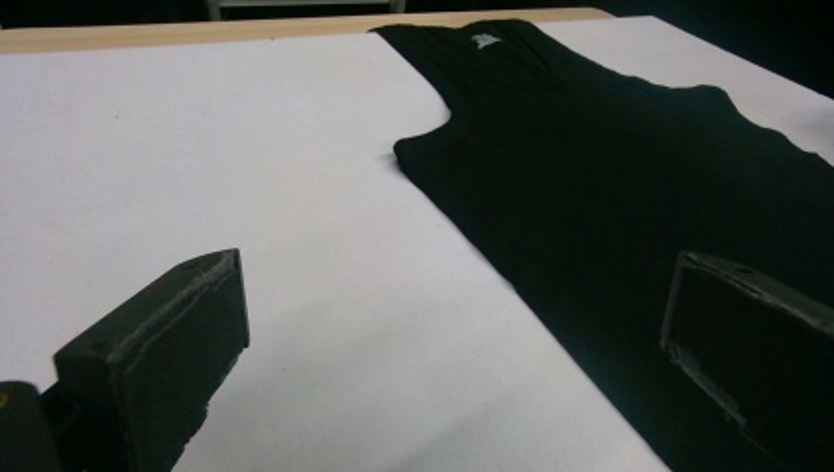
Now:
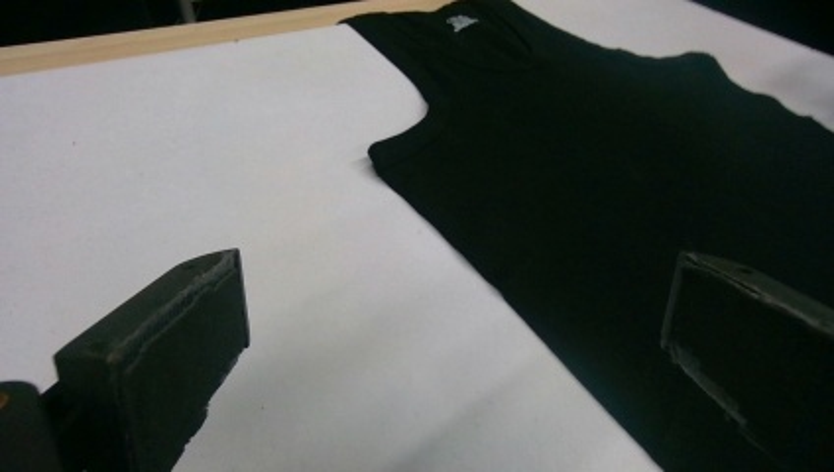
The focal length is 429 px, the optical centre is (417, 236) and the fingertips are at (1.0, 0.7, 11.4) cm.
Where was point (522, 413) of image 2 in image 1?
[533, 410]
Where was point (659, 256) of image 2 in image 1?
[665, 265]
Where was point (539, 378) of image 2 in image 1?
[551, 377]
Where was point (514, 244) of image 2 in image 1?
[529, 246]
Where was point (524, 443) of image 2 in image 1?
[533, 438]
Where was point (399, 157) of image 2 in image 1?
[422, 155]
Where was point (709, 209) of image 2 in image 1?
[714, 228]
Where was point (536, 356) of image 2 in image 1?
[549, 355]
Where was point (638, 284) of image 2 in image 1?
[645, 290]
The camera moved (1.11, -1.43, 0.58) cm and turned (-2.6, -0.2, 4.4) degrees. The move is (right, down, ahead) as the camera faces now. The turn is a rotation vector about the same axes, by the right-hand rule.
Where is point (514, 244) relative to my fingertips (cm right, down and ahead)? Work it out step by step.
In image 1: (529, 246)
Lens distortion: small
Corrected for the turn = (529, 246) rotated by (2.6, 0.2, -4.4) degrees = (530, 218)
Disparity in y = 218 − 244 = -26 px
Pixels from centre = 218 − 236 = -18 px
Depth = (focal length × move down − pixels from centre × move ahead) ÷ disparity = (429 × (-1.43) − (-18) × 0.58) ÷ (-26) = (-613.47 − (-10.44)) ÷ (-26) = -603.03 ÷ (-26) = 23.2 cm
Right of the camera = (x − centre x) × depth ÷ focal length = (514 − 417) × 23.2 ÷ 429 = 5.2 cm
Down from the camera = (y − centre y) × depth ÷ focal length = (244 − 236) × 23.2 ÷ 429 = 0.4 cm
From the fingertips = (right, down, depth) − fingertips = (5.2, 0.4, 23.2) − (1.0, 0.7, 11.4) = (4.2, -0.3, 11.8) cm
Would closing now pinch that exact spot? no
